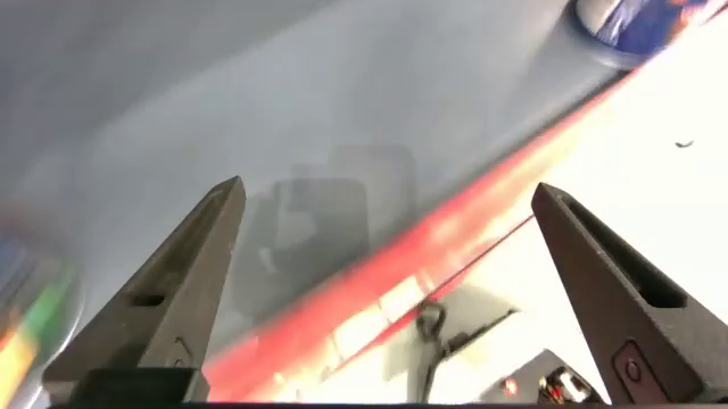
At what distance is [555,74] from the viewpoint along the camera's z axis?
21.8 centimetres

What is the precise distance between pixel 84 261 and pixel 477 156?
0.668ft

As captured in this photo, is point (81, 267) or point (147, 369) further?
point (81, 267)

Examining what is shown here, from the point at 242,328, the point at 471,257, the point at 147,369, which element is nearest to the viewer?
the point at 147,369

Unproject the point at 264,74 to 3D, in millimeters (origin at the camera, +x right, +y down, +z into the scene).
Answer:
(-58, -81, 222)

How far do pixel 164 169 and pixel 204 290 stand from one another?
129 mm

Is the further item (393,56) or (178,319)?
(393,56)

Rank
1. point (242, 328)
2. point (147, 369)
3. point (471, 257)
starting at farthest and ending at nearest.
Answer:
point (471, 257) → point (242, 328) → point (147, 369)

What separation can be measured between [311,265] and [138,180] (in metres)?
0.105

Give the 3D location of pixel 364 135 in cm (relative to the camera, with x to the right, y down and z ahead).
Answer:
(0.1, -4.1, 20.5)

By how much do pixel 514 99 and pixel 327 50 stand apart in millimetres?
115

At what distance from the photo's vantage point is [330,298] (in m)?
0.173

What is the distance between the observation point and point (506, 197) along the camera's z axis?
199 millimetres

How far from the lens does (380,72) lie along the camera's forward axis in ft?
0.726

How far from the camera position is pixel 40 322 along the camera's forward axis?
0.147 m

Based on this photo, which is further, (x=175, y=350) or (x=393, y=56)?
(x=393, y=56)

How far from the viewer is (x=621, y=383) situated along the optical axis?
0.274ft

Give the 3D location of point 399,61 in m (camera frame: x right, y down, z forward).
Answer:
(0.023, -0.089, 0.224)

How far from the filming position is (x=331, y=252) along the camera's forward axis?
180 millimetres

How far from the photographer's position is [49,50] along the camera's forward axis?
231mm

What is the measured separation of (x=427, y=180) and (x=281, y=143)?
0.266ft

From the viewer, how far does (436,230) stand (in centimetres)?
18.4
